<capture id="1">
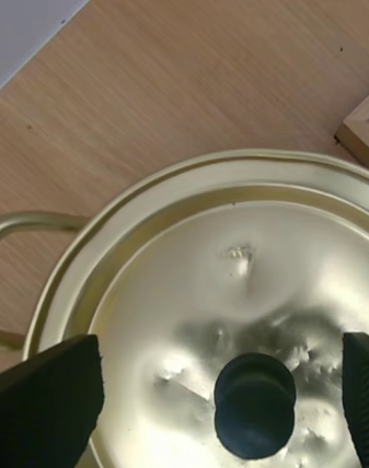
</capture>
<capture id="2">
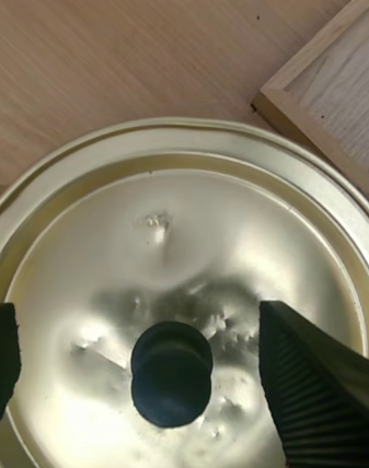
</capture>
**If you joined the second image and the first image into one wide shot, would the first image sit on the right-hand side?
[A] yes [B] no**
B

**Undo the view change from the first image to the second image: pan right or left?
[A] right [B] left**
B

